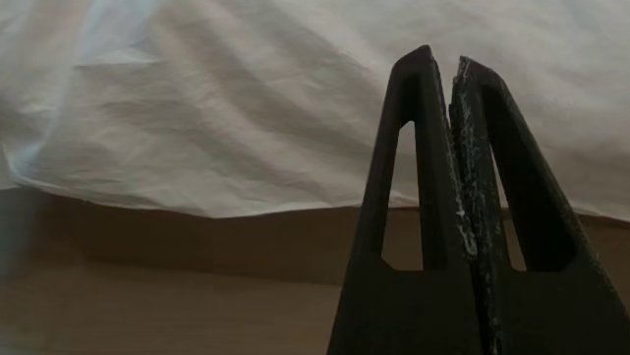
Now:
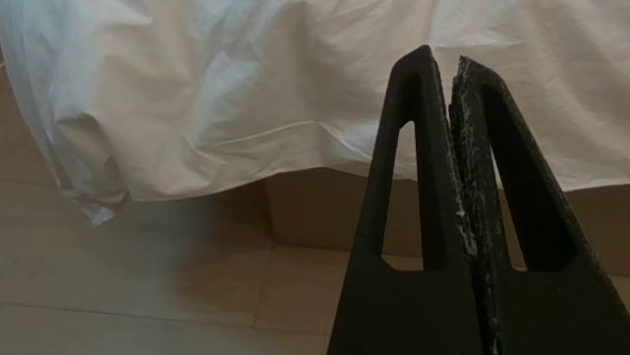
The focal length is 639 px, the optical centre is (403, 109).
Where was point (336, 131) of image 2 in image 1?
[9, 152]
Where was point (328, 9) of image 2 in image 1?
out of view
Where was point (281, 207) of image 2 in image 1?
[80, 223]
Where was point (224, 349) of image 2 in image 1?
out of view
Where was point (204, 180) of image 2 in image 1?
out of view
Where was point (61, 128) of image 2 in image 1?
out of view
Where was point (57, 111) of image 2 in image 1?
out of view
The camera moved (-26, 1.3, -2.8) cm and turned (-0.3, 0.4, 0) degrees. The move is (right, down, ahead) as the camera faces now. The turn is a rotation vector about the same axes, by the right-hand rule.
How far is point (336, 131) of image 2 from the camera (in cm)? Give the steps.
Match in image 1: (9, 152)
Lens distortion: small
With the camera's turn undone = (9, 152) rotated by (0.3, -0.4, 0) degrees = (3, 149)
Parallax in x = 3 − 336 = -333 px
Pixels from centre = 3 − 403 = -400 px
Depth = (focal length × move right − pixels from centre × move ahead) / parallax = (639 × (-26) − (-400) × (-2.8)) / (-333) = (-16614 − 1120) / (-333) = -17734 / (-333) = 53.3 cm
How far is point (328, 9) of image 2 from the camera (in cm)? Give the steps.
Match in image 1: out of view, so can't triangulate
Estimated depth ≈ 46.5 cm
